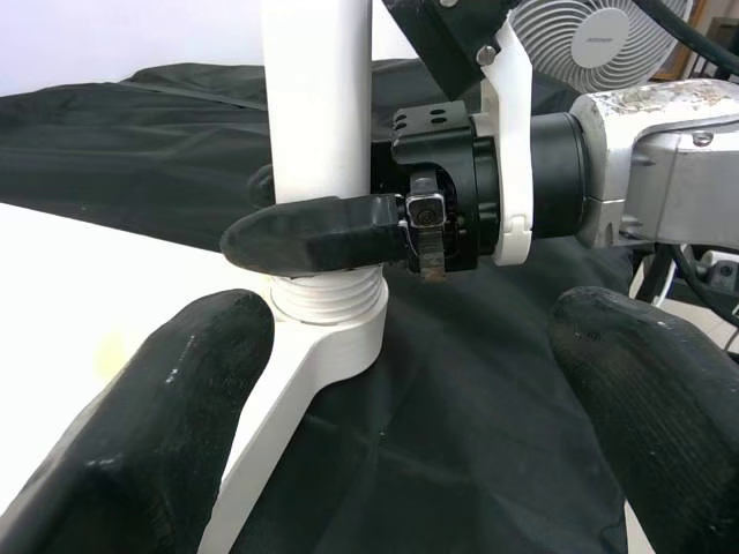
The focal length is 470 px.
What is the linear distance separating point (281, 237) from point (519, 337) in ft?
0.443

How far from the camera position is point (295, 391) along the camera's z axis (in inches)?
6.88

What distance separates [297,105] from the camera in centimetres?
15.4

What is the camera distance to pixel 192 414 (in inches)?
2.52

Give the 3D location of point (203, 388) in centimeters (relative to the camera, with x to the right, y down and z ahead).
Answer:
(-2.5, 1.6, 6.8)

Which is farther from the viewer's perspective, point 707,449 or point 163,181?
point 163,181

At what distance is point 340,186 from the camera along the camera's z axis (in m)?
0.167

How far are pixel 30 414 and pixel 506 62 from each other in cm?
19.9

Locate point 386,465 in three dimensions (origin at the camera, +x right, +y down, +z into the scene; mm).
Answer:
(4, 72, 178)

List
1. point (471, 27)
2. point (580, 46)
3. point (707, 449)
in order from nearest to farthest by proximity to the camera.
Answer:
1. point (707, 449)
2. point (471, 27)
3. point (580, 46)

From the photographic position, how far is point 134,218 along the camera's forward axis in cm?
30.4

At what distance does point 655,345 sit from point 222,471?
7.0 cm

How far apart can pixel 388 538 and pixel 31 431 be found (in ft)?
0.424

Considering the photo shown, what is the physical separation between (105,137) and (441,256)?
0.376 metres

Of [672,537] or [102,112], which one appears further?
[102,112]

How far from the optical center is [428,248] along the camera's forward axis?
0.149 m

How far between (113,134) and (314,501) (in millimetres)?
380

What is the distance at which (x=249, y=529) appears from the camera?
15.9 cm

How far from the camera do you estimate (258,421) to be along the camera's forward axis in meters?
0.154

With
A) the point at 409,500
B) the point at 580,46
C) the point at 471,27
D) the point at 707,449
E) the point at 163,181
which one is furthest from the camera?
the point at 580,46

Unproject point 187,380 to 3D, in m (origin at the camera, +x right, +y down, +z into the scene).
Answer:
(-0.026, 0.015, 0.066)

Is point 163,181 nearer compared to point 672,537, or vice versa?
point 672,537

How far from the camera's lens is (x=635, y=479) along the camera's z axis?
0.229 ft
